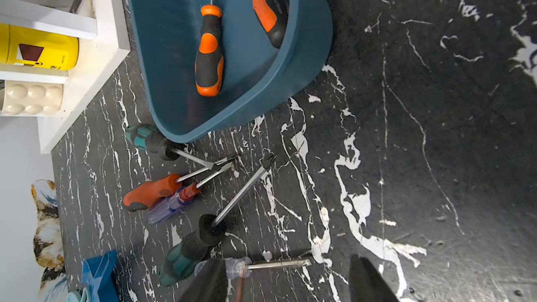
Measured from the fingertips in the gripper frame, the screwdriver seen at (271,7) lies 1.4 cm to the left, 6.4 cm up and 15.2 cm forward.
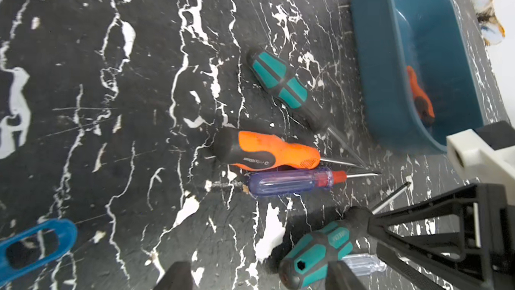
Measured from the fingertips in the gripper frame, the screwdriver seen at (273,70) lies 1.0 cm to the right, 3.0 cm up and 16.0 cm forward.
